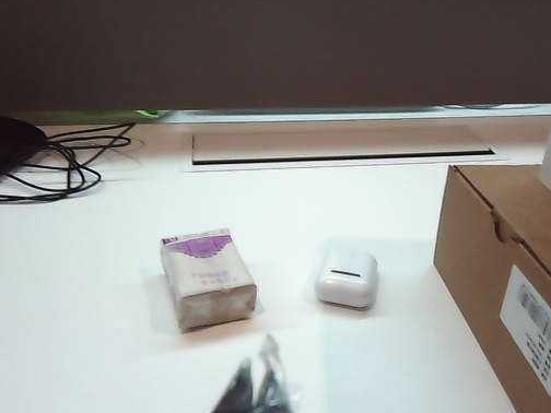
Tell me whether the small glossy white oval case at <347, 275> is left or right of the end effector.
Right

How far would my fingertips travel in a straight line to get to the purple label at <207, 278>?
Roughly 0.248 m

Teleop check — nudging the hand 0.1 m forward, would it still be short of the small glossy white oval case at <347, 275>? Answer yes or no.
Yes

